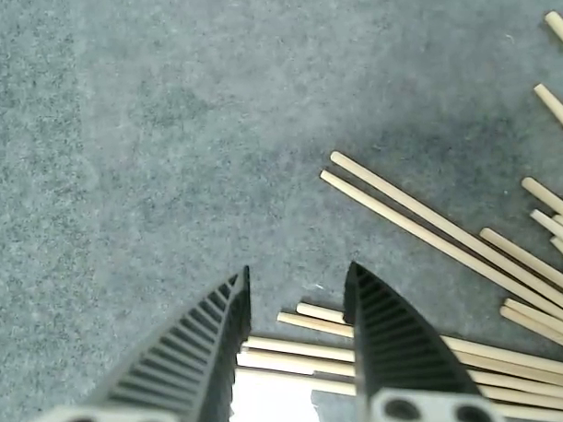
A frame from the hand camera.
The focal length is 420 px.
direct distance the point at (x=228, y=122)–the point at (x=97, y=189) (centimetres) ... 8.8
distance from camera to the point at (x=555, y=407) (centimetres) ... 20.8
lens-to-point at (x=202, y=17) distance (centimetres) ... 23.9
